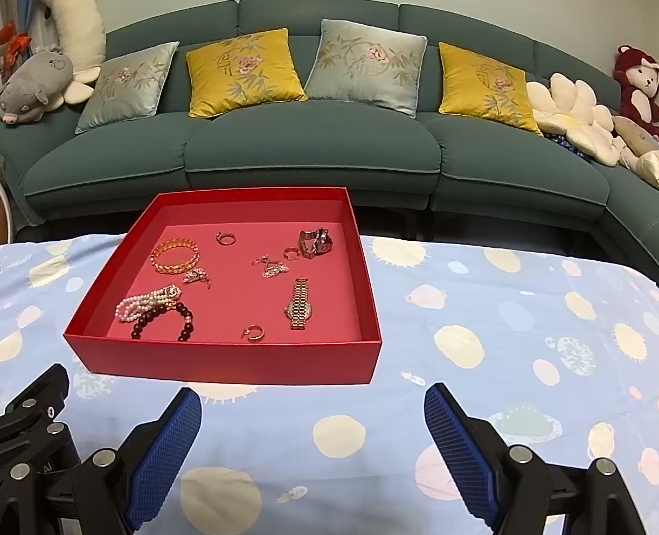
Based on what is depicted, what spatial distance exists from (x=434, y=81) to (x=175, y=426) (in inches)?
55.50

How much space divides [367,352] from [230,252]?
0.709ft

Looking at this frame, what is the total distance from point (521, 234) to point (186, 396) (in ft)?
4.285

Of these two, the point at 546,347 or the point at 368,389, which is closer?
the point at 368,389

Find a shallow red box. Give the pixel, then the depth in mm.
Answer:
[224, 362], 210 mm

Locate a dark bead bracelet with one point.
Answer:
(163,319)

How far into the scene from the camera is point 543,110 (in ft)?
3.531

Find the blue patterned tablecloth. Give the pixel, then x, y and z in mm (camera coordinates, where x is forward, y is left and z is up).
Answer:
(499, 313), at (300, -171, -43)

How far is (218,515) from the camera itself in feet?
0.490

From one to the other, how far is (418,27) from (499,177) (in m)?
0.863

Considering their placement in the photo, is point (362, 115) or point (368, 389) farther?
point (362, 115)

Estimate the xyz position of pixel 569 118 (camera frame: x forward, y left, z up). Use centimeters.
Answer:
(105.4, -104.5, 67.2)

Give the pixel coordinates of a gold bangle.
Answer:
(175, 255)

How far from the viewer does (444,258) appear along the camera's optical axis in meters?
0.367

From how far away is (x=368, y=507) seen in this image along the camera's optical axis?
0.527 feet

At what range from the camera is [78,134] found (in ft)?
3.320

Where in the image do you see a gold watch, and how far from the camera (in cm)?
[299, 303], 28.8 cm

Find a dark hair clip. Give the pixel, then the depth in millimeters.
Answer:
(317,241), 360 millimeters

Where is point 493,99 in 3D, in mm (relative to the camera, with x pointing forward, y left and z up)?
(1024, -619, 642)

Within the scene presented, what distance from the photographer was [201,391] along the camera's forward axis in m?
0.220

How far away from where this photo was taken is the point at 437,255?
37.2 cm

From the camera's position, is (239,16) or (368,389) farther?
(239,16)

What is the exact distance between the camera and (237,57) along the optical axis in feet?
3.355
